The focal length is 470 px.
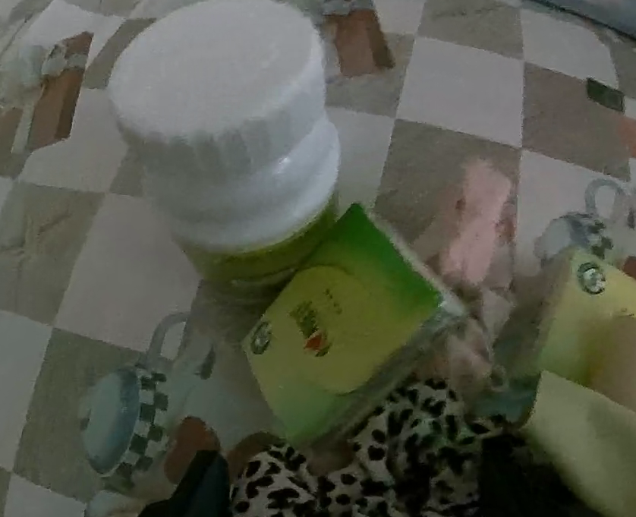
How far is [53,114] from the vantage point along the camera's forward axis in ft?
0.756

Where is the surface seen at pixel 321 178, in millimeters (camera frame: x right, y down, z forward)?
(1, -22, 126)

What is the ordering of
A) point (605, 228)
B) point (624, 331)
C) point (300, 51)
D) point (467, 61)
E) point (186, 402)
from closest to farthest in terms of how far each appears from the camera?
point (300, 51) < point (624, 331) < point (186, 402) < point (605, 228) < point (467, 61)

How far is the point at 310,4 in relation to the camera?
26.1 centimetres

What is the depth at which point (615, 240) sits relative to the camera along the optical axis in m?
0.186

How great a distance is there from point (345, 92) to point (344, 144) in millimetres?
34

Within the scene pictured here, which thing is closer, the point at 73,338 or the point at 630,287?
the point at 630,287

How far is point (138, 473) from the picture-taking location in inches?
6.15

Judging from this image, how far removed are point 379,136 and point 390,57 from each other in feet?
0.192

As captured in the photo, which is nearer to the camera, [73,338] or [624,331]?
[624,331]

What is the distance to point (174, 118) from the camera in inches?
3.61

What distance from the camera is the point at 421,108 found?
21.9 centimetres

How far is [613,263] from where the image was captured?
0.181 metres

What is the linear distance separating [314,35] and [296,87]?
0.017 meters

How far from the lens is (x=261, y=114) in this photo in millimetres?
91

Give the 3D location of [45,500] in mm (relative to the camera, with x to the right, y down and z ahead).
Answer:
(-116, 93, 149)

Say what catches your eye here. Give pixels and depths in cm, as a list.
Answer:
- checked tablecloth [466,68]: 23.1 cm
- white-capped bottle [231,121]: 9.0 cm

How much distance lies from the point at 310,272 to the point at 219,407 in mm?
66
